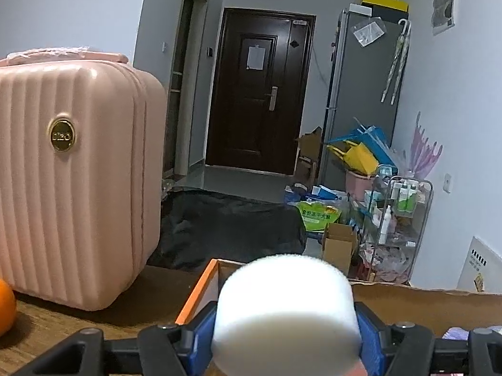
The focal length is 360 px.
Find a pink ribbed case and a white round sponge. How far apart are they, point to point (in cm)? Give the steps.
Pink ribbed case: at (65, 225), depth ≈ 26.4 cm
White round sponge: at (285, 331), depth ≈ 11.7 cm
Offset across the image ≈ 19.3 cm
Depth offset = 26.4 − 11.7 = 14.7 cm
Total distance = √(offset across the image² + depth offset²) = √(19.3² + 14.7²) = 24.3 cm
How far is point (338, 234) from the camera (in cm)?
218.8
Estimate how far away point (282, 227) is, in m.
1.085
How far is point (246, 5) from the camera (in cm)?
396.5
